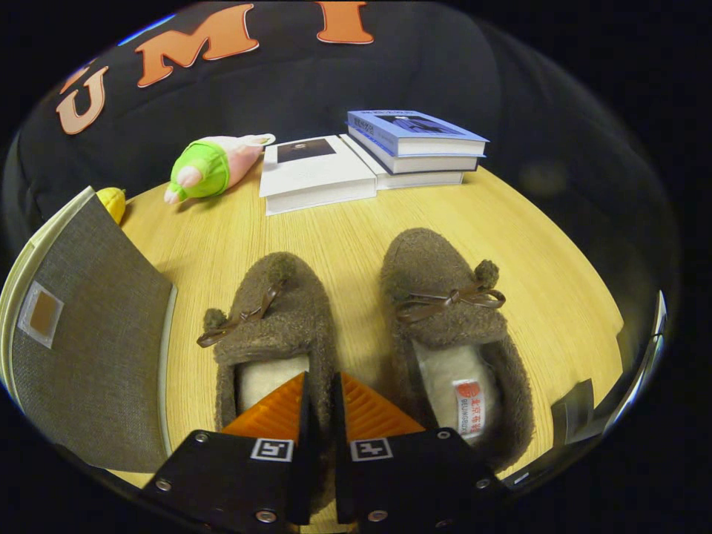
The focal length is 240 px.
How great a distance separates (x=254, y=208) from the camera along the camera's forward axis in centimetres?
32.8

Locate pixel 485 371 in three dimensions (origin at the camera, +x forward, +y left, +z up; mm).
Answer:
(118, -80, -69)

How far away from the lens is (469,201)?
0.322 meters

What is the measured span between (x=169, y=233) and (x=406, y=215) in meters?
0.367

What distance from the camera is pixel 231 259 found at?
0.262 metres

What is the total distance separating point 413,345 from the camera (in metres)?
0.126

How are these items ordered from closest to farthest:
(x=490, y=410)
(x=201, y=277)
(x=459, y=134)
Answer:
1. (x=490, y=410)
2. (x=201, y=277)
3. (x=459, y=134)

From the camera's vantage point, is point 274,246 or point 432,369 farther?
point 274,246

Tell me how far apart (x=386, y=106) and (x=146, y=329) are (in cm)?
77.7

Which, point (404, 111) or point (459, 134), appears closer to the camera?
point (459, 134)

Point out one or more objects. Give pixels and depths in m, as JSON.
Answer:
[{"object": "books", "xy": [362, 160], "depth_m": 0.366}, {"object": "wooden table", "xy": [354, 237], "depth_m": 0.276}]

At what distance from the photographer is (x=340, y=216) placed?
0.990 ft

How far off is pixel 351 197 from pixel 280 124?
440 millimetres

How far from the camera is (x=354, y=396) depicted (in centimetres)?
10.8

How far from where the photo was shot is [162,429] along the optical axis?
0.112 metres

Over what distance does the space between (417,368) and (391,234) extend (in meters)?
0.189

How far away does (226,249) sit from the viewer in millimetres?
274

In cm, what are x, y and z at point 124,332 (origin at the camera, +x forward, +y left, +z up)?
(12.3, 18.6, -6.0)
